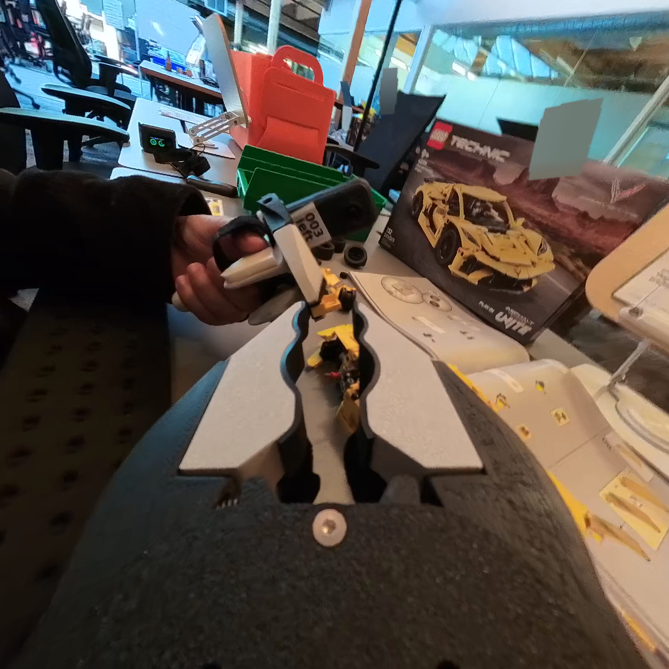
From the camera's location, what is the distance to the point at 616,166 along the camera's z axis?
36.6 centimetres

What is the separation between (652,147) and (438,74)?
3354 millimetres

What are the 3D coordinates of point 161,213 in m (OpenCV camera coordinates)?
(-0.143, -0.100, 0.231)

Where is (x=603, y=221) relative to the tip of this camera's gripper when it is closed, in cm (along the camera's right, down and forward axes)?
(36.7, -13.9, 23.0)

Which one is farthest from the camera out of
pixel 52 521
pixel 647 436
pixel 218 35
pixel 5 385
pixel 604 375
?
pixel 218 35

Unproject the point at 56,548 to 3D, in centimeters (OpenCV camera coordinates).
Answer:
(-13.1, 10.1, 13.2)

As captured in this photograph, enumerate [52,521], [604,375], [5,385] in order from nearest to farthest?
[52,521] → [5,385] → [604,375]

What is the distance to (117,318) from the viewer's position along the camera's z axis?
0.25m

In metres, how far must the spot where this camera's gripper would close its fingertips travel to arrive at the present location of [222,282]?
0.11

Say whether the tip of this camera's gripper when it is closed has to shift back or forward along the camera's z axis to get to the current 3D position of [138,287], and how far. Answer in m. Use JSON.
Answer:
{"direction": "forward", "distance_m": 0.112}

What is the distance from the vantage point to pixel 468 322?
478 millimetres

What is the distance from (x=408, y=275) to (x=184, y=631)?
23.55 inches

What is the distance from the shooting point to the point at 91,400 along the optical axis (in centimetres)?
18.8

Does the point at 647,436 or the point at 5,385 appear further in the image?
the point at 647,436

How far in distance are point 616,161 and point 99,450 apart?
4544mm

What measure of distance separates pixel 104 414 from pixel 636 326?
20.82 inches

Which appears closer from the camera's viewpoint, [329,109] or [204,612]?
[204,612]

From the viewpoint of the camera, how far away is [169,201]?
234mm

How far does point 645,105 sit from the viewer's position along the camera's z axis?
2714 millimetres

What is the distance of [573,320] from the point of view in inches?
87.48

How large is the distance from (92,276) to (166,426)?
0.25m

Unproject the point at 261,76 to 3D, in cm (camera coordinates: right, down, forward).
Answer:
(-22.0, -78.0, 84.9)

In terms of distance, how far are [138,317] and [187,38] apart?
18.865 feet

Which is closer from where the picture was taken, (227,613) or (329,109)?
(227,613)

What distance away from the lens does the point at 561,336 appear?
2.27 meters

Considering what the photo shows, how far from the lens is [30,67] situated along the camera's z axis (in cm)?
323.1

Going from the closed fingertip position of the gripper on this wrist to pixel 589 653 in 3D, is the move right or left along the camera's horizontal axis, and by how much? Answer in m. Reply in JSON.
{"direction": "right", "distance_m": 0.035}
